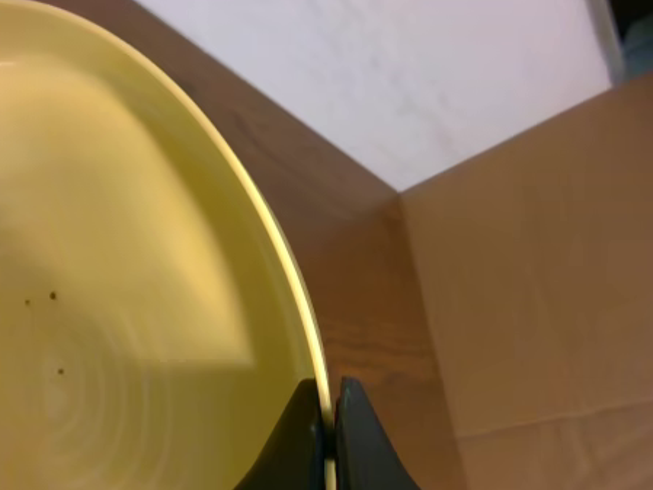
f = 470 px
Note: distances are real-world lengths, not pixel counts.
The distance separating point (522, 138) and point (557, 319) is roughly 11 inches.
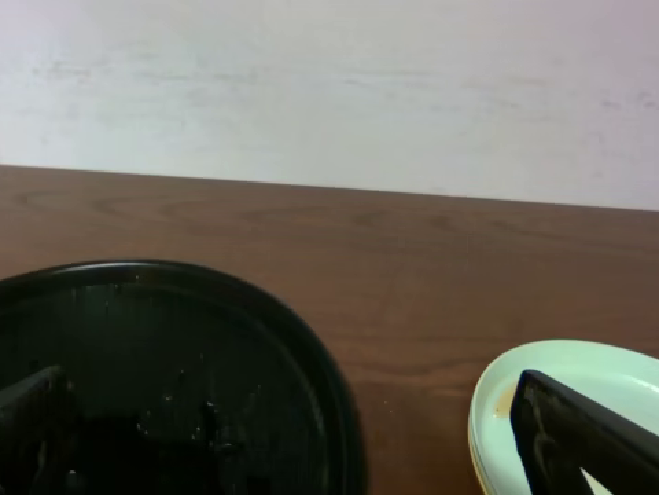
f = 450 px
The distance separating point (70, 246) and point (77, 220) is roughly 2 inches.
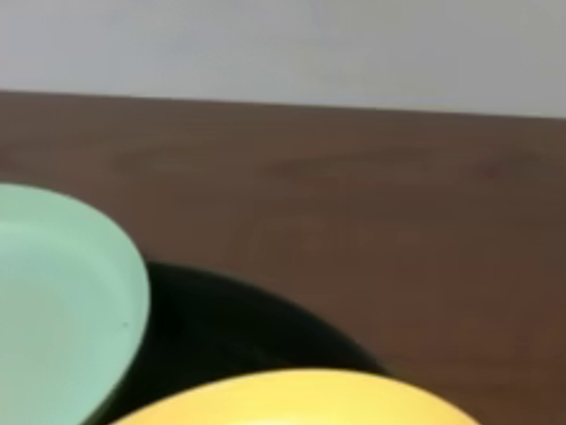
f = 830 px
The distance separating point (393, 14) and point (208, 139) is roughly 6 inches.
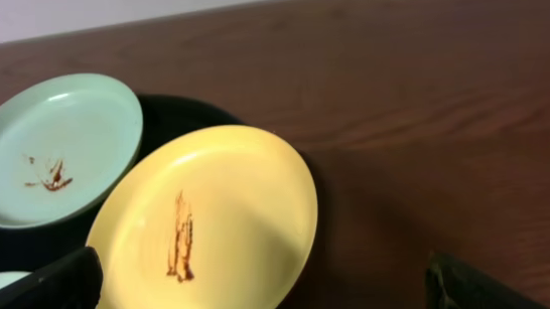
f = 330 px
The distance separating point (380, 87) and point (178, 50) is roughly 11 inches.
